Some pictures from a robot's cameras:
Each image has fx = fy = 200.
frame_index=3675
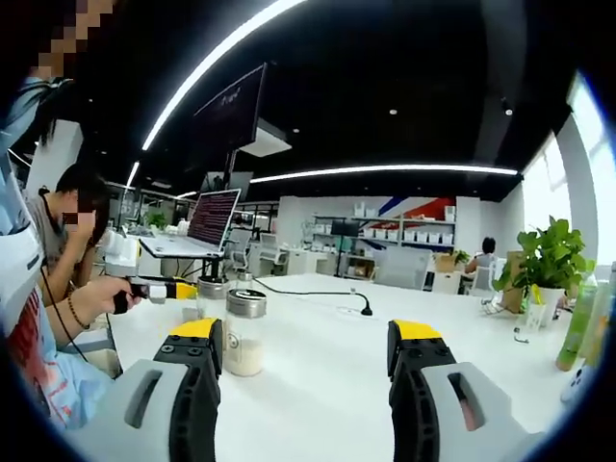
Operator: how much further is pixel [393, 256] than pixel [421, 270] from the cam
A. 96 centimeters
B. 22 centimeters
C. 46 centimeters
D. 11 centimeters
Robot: B.
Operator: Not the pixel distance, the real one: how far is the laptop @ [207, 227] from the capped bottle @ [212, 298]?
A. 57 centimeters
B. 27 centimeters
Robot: A.
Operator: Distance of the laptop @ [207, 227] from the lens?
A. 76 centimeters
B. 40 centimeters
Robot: A.
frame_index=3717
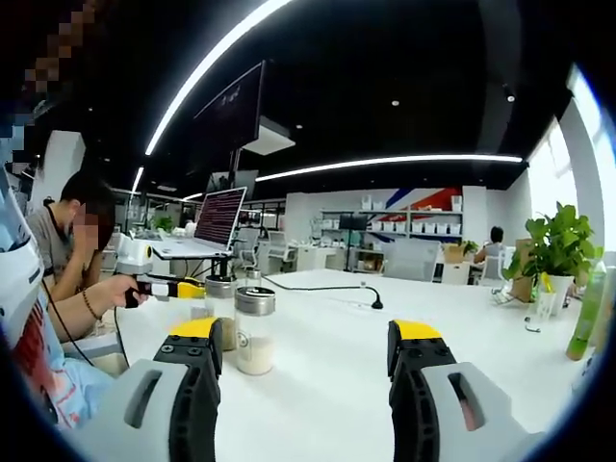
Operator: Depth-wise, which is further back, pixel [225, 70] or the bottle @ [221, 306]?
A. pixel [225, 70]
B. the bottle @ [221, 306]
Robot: A.
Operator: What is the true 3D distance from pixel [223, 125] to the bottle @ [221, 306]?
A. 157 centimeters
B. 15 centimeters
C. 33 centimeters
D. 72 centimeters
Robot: D.
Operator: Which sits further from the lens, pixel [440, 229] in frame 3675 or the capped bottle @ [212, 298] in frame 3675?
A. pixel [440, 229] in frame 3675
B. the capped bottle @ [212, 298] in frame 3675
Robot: A.
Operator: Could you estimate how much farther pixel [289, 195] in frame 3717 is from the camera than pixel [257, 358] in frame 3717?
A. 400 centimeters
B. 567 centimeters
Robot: B.
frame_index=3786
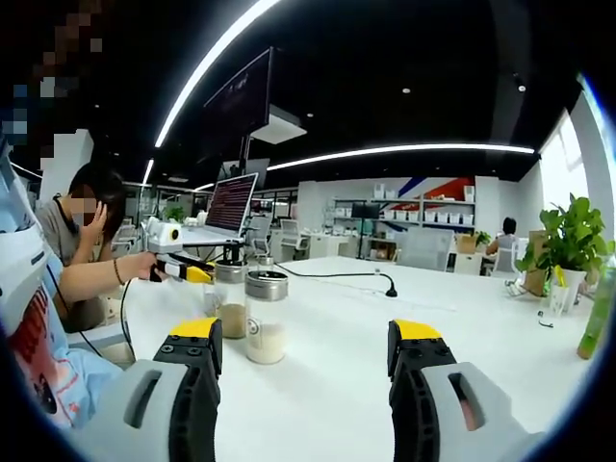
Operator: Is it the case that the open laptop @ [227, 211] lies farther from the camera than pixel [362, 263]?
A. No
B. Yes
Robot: A.
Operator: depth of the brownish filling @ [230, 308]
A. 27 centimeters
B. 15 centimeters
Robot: A.
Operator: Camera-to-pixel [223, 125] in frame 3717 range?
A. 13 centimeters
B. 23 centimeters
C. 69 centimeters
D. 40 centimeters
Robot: C.
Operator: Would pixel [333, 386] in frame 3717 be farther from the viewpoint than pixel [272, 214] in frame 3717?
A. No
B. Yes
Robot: A.
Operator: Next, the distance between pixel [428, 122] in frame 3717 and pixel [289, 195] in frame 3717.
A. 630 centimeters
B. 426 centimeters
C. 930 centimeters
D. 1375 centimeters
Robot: B.
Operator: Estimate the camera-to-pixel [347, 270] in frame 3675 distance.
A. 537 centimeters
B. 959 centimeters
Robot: A.
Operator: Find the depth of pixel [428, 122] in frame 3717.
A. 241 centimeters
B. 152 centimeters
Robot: A.
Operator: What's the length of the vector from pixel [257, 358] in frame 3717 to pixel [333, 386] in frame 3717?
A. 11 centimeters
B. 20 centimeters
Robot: A.
